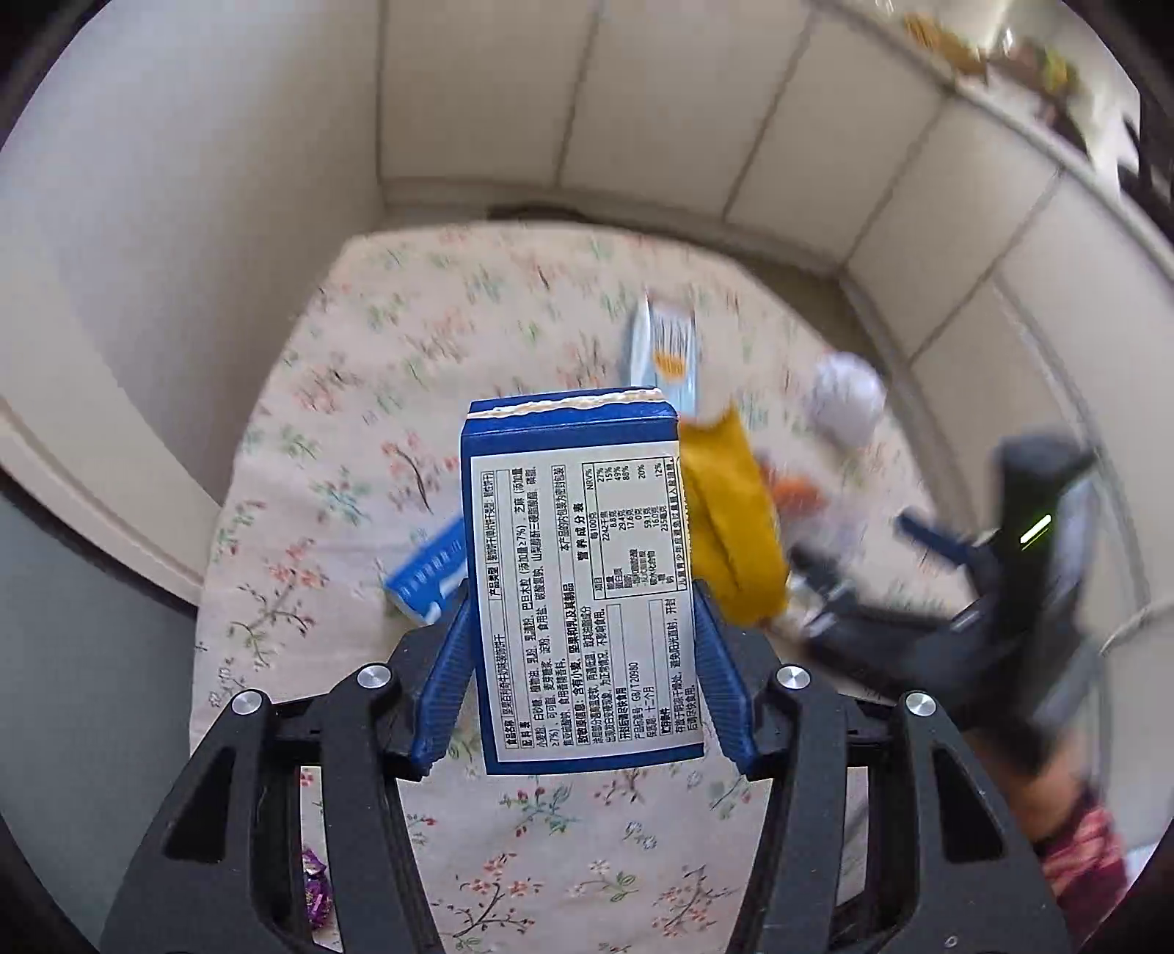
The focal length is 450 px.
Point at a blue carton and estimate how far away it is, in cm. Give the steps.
Position in the image: (577, 528)
Opposite edges: (469, 590), (689, 572)
Span in the image = √((689 − 469)² + (590 − 572)²) = 221 px
Physical span ≈ 5.4 cm
Depth = focal length × physical span ÷ span in the image = 450 × 5.4 ÷ 221 = 11.0 cm
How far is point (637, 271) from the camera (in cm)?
41.2
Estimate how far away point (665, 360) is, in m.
0.32
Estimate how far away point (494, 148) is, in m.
0.74
